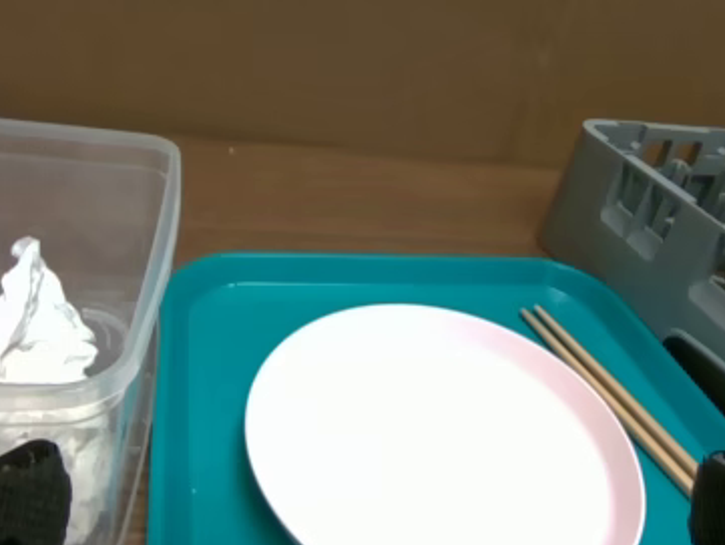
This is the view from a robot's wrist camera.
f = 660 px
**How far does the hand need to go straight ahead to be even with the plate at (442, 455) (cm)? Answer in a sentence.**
Projected onto the approach axis, the distance from the fingertips to the plate at (442, 455) comes to 16.8cm.

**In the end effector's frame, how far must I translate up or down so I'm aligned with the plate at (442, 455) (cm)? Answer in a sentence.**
The TCP, moving up or down in the tool frame to center on the plate at (442, 455), needs to go 15.6cm down.

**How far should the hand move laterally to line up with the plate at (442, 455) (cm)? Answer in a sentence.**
The side offset from the fingertips to the plate at (442, 455) works out to 2.9cm to the right.

